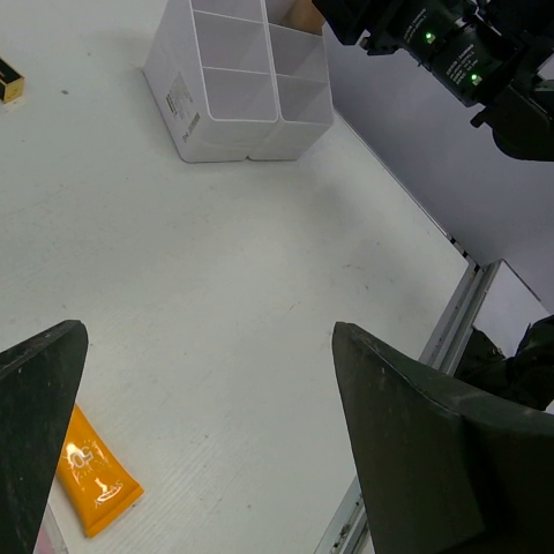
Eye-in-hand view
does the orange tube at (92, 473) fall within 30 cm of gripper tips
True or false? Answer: True.
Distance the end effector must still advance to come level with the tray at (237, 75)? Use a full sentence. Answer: Measured along the approach axis, the fingertips are short of the tray at (237, 75) by 383 mm.
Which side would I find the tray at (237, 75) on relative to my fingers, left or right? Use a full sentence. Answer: With respect to the fingers, the tray at (237, 75) is located on the right.
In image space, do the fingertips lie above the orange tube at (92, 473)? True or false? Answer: True.
